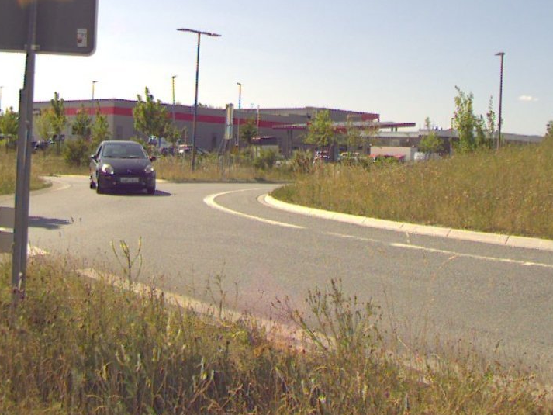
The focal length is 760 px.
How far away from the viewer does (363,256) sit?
9.52m

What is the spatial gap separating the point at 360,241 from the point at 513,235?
243 cm

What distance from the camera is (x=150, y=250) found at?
30.3 feet

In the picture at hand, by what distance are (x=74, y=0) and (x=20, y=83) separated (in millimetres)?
685

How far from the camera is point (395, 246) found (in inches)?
418

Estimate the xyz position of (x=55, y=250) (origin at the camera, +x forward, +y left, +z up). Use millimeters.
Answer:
(9168, 2710, -509)

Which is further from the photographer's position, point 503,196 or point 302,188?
point 302,188

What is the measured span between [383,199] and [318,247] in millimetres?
5280

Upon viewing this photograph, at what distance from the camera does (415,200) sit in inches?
558

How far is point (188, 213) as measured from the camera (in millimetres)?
13851

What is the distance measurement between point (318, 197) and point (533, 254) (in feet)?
23.3

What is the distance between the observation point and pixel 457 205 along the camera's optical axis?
13.7m

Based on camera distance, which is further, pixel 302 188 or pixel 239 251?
pixel 302 188

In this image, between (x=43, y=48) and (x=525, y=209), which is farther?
(x=525, y=209)

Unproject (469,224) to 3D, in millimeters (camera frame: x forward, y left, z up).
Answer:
(12338, -2919, -227)

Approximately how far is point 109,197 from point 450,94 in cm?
4428

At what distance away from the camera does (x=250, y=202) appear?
1699 cm

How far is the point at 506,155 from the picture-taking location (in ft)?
60.6

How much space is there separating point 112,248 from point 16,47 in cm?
489

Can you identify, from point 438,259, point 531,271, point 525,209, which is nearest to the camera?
point 531,271

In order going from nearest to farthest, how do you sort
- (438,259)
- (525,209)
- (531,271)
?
(531,271) < (438,259) < (525,209)

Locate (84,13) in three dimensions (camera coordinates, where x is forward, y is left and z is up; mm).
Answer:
(5069, 1328, 1284)

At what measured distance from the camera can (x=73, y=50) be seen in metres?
5.09
